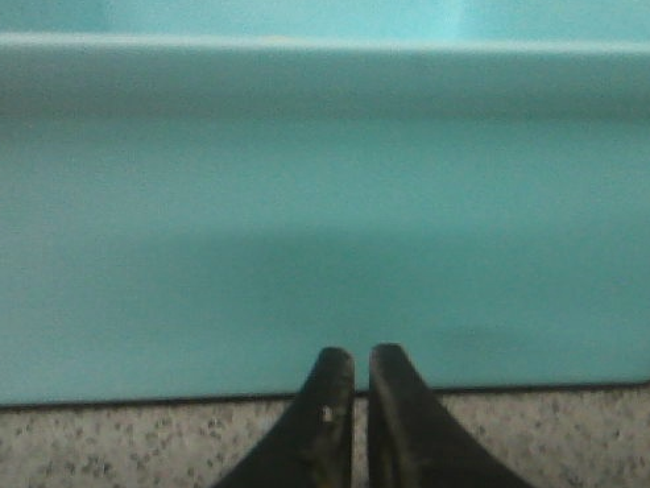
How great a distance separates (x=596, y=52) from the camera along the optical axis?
0.388 ft

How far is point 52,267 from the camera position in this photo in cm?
14.4

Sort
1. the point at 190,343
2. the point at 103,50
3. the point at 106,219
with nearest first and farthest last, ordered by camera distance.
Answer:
the point at 103,50 → the point at 106,219 → the point at 190,343

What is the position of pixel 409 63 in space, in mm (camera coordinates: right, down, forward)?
(15, -33, 118)

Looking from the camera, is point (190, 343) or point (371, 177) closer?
point (371, 177)

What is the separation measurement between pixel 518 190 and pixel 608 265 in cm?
3.3

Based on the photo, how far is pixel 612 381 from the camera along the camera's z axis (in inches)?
7.07

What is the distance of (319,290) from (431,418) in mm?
69

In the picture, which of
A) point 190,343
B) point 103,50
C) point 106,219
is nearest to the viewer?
point 103,50

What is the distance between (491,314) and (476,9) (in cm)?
27.4

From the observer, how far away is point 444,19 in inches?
16.46

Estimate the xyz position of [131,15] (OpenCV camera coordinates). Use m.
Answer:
(-0.119, -0.141, 0.411)

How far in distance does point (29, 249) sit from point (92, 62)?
47 mm

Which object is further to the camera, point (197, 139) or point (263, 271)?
point (263, 271)

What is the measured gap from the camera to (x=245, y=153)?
0.421ft

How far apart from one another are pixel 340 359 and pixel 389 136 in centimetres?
4.7

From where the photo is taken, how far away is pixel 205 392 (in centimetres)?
17.3

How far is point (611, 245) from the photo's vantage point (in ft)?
0.480

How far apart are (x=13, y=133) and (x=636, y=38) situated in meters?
0.181

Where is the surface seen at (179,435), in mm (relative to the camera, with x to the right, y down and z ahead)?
(-37, 50, 172)

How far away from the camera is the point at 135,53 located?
115 mm

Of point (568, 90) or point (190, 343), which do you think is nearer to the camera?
point (568, 90)

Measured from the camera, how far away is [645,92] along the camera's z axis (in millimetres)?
124
